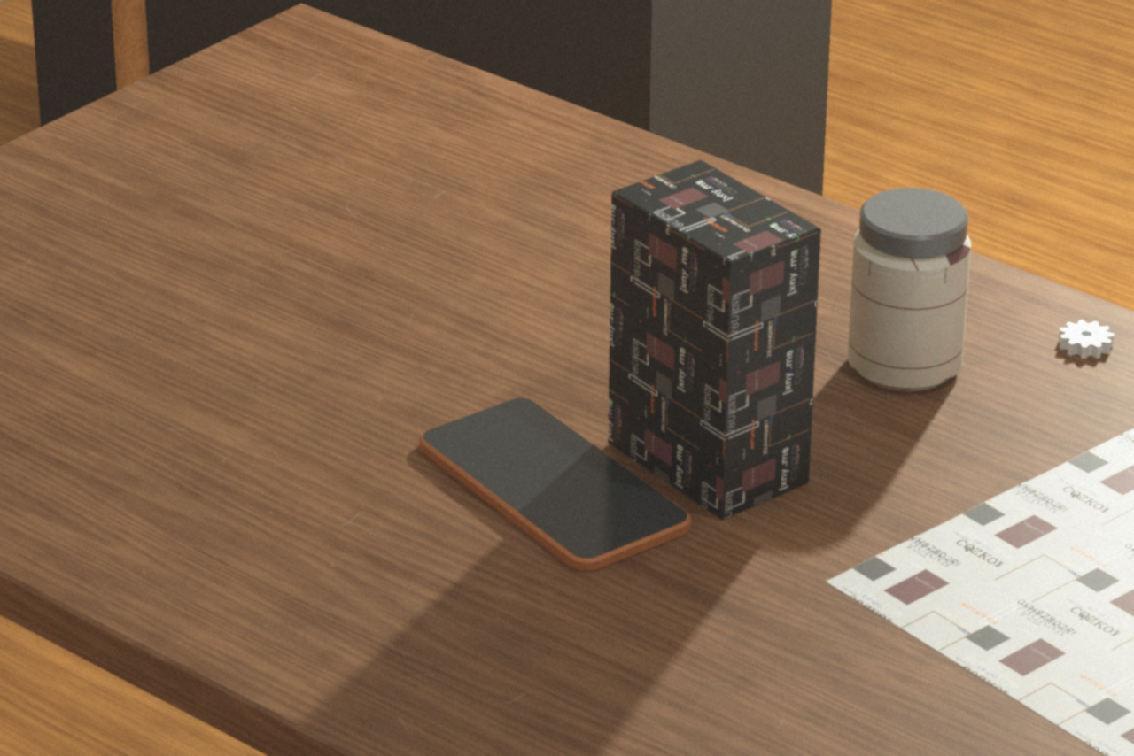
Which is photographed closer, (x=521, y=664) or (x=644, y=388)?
(x=521, y=664)

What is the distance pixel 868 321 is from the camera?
6.727ft

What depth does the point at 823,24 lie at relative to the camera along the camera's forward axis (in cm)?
315.4

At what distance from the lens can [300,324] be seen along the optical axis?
2130mm

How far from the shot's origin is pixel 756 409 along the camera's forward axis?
6.330ft

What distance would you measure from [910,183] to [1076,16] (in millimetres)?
447

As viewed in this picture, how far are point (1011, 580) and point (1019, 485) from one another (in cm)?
9.4

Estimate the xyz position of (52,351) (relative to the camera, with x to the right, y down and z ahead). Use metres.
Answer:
(-0.299, -0.015, 2.100)

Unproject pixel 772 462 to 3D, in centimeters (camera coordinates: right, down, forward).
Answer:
(11.1, 4.6, 195.6)

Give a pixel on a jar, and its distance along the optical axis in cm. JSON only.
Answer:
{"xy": [909, 289], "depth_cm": 202.8}

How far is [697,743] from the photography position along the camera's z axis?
5.834 ft

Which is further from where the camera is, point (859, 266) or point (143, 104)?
point (143, 104)

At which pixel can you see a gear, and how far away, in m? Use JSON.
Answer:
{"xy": [1085, 339], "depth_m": 2.105}

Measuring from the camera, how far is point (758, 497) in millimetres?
1961

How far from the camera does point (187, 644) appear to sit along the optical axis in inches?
72.74

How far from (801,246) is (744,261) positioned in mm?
39

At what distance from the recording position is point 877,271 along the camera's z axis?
203.0cm

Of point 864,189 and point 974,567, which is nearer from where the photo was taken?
point 974,567

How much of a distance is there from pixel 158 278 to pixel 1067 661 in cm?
63.7
